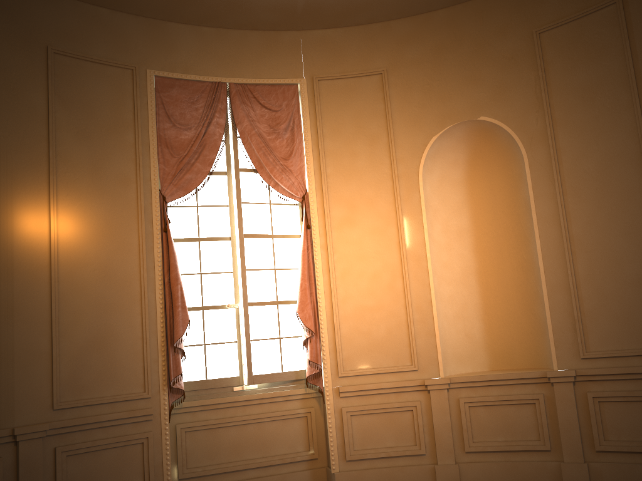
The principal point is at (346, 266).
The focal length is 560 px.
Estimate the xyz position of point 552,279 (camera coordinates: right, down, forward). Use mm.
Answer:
(1699, 106, 4585)

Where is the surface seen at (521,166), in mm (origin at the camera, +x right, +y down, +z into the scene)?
(1560, -887, 4967)

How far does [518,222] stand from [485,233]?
0.35 m

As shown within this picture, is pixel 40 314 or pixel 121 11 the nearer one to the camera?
pixel 40 314

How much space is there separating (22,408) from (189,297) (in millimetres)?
1533

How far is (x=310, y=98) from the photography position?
5.25 meters

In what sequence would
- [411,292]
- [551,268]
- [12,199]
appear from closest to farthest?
[12,199]
[551,268]
[411,292]

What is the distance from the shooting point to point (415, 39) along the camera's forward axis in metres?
5.23

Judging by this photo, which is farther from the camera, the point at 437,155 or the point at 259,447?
the point at 437,155

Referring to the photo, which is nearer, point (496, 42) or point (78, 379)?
point (78, 379)

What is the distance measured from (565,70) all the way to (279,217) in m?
2.79

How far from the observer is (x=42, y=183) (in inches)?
166

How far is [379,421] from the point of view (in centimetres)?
484

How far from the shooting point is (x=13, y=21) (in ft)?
13.9

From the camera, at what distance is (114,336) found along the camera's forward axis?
4350mm

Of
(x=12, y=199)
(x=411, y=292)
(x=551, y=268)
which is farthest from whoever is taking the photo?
(x=411, y=292)

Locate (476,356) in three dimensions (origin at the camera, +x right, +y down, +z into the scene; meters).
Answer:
(1.21, 0.84, 5.16)

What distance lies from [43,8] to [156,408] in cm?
331

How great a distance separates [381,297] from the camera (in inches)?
196

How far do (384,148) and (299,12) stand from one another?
4.72 feet

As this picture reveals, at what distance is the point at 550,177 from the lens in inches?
183

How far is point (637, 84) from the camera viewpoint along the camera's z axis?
169 inches

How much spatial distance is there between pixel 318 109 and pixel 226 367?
2512mm
